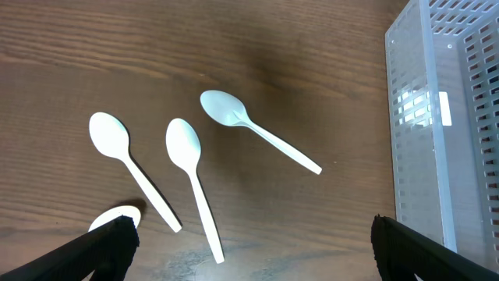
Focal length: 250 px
Packing a shelf left to right in the order shown in the photo, does the white plastic utensil at (x=107, y=129) go in before or after the white spoon at (x=222, y=105)?
A: before
B: after

A

Does dragging the white plastic utensil at (x=107, y=129) leftward take it away from the middle of the image?
A: no
B: yes

B

